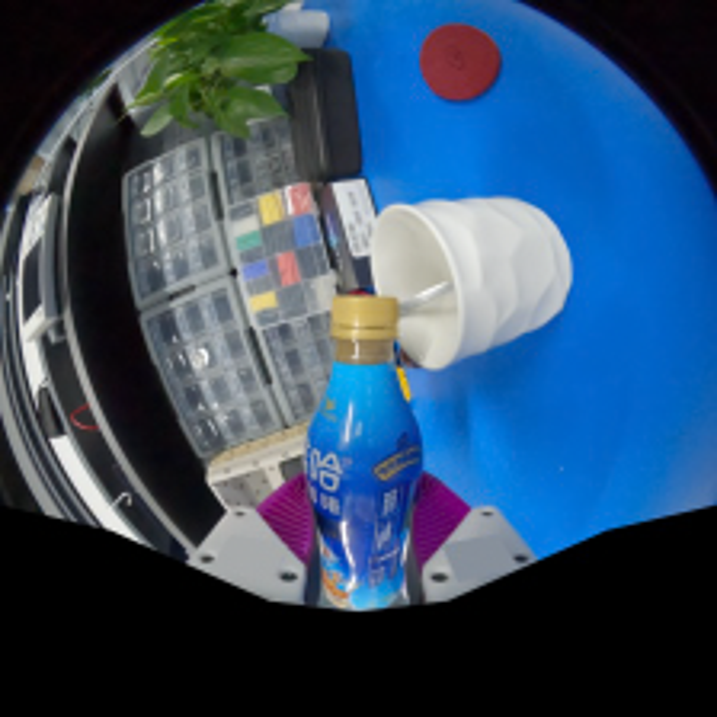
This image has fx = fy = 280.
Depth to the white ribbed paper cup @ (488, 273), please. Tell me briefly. It's roughly 0.100 m from the lens.
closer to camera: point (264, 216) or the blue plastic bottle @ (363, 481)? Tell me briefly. It's the blue plastic bottle @ (363, 481).
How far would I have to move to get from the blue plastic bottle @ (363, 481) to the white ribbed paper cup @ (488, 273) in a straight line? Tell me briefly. Looks like 0.092 m.
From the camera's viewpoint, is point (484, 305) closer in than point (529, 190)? yes
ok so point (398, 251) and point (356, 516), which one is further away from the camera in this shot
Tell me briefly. Point (398, 251), by depth.
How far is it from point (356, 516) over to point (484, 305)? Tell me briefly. Approximately 0.097 m.
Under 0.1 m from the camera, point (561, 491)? no
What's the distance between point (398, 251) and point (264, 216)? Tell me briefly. Roughly 0.283 m in a straight line.
